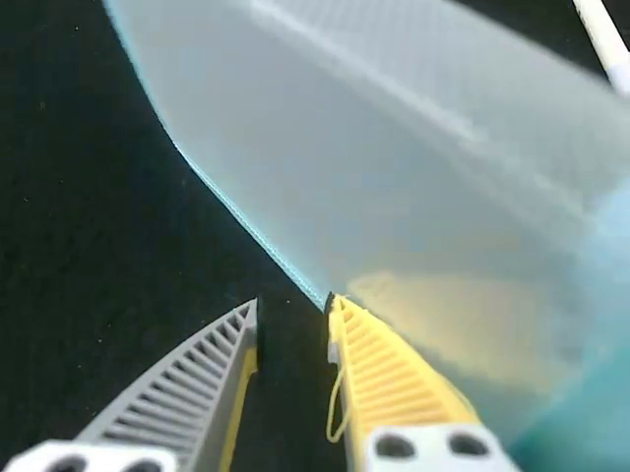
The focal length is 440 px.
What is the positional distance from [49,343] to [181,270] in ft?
0.24

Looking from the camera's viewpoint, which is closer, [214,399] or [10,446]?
[214,399]

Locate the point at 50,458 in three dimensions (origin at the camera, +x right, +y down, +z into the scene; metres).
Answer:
(-0.042, 0.035, 0.070)

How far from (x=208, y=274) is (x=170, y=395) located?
0.14 metres

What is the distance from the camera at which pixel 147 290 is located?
228 millimetres

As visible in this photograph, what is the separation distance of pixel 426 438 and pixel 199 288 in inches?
6.54

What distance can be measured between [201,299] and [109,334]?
0.05 metres

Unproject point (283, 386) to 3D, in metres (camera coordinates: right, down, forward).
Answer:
(-0.013, 0.061, 0.182)

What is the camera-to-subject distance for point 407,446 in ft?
0.24

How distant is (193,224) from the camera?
0.25 m

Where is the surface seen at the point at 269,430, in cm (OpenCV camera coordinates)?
(-1.8, 7.4, 17.4)

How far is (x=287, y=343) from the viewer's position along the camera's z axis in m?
0.19

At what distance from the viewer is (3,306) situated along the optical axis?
245mm

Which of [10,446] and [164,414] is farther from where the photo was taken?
[10,446]

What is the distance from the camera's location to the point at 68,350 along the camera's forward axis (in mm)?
218

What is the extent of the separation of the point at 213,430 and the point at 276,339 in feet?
0.35

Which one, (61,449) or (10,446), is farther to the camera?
(10,446)

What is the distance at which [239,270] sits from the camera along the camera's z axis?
0.730 ft

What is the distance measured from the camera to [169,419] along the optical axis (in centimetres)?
8.6

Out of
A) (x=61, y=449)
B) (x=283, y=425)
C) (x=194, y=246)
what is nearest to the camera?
(x=61, y=449)

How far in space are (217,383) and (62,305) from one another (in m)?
0.18

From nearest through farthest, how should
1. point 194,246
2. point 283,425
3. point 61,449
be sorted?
1. point 61,449
2. point 283,425
3. point 194,246

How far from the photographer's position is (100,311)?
0.23 metres
